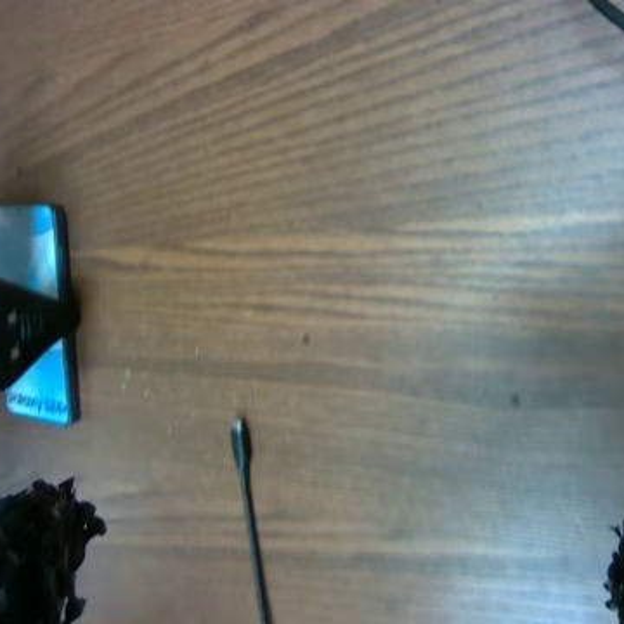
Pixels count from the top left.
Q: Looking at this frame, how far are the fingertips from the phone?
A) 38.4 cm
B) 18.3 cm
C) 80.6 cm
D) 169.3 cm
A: A
